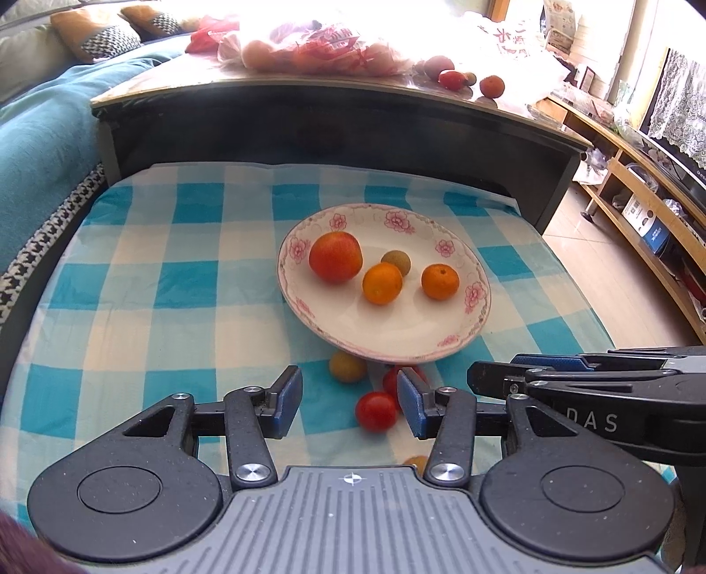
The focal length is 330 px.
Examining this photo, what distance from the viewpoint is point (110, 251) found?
26.1 centimetres

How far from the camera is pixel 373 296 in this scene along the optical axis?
0.265 m

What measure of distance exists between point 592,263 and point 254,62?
114.2cm

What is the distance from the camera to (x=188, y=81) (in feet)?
0.796

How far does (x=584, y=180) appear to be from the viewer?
42.81 inches

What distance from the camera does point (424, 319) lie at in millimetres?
275

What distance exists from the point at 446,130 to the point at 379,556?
0.401m

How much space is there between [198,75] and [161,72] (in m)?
0.119

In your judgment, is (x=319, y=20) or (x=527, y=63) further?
(x=527, y=63)

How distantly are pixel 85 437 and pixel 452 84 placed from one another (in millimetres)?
503

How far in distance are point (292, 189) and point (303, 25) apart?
7.63 inches

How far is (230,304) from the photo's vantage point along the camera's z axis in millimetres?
260

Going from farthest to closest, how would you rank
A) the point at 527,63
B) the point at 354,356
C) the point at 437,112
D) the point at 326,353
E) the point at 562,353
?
the point at 527,63, the point at 437,112, the point at 562,353, the point at 326,353, the point at 354,356

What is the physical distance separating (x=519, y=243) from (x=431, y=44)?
1.287 feet

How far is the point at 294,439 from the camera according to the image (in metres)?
0.199

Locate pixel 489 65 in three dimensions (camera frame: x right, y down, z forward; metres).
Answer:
(0.271, -0.462, 0.490)

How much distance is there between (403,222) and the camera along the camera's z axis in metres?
0.332

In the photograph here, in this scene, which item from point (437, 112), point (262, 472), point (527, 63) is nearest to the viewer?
point (262, 472)

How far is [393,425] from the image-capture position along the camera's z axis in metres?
0.207

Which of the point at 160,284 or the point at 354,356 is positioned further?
the point at 160,284

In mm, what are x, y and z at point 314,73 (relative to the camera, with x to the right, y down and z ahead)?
(-38, -230, 278)

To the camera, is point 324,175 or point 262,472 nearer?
point 262,472

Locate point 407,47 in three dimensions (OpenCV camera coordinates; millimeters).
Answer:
(76, -345, 351)
